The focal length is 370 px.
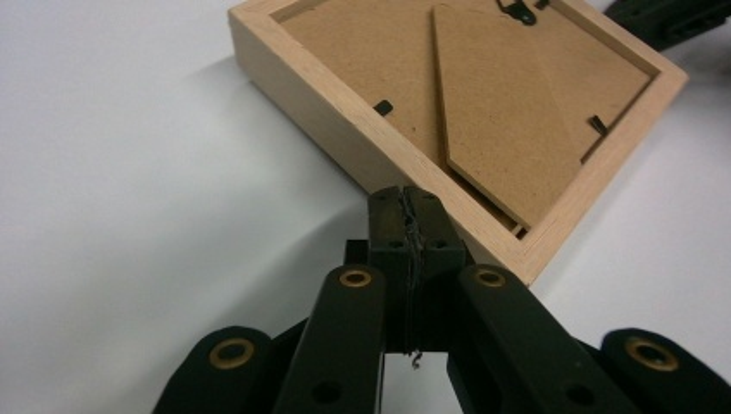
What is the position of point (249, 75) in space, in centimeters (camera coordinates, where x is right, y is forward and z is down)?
(-4.3, 13.9, -4.9)

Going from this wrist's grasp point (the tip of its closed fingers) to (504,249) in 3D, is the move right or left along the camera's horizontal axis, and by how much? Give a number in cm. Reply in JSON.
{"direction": "right", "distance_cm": 2.6}

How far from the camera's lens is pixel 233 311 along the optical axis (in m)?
0.107

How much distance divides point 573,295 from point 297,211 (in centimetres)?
9.8

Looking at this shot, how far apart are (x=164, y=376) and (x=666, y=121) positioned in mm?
225

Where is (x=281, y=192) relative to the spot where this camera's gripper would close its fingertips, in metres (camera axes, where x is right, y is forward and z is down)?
(-0.038, 0.013, -0.011)

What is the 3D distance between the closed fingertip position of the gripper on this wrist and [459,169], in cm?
2.5

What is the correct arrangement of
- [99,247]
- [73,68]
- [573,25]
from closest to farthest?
[99,247] < [73,68] < [573,25]

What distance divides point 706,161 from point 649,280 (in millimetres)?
76

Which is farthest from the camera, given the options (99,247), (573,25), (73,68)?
(573,25)

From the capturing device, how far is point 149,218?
0.377 ft

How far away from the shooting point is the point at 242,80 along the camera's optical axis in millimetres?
144

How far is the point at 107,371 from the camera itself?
0.313 feet

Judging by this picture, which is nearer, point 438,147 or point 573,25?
point 438,147

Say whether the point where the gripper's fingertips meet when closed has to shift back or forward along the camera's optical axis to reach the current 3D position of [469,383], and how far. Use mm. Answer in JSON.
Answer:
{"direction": "back", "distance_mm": 46}

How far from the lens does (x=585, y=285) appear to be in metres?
0.129

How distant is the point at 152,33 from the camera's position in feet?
0.482

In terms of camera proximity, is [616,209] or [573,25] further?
[573,25]

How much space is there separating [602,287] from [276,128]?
0.129 metres

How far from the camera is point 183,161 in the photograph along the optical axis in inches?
4.93

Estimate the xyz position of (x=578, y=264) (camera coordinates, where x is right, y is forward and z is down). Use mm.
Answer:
(76, 132, 21)

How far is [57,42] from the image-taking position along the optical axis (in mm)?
138

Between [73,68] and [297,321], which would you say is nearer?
[297,321]

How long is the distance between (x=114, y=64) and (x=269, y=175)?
0.243 ft

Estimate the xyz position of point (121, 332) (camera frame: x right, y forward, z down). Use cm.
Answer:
(-6.5, 10.0, 3.4)

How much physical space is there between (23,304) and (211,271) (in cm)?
4.8

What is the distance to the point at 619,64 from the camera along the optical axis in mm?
159
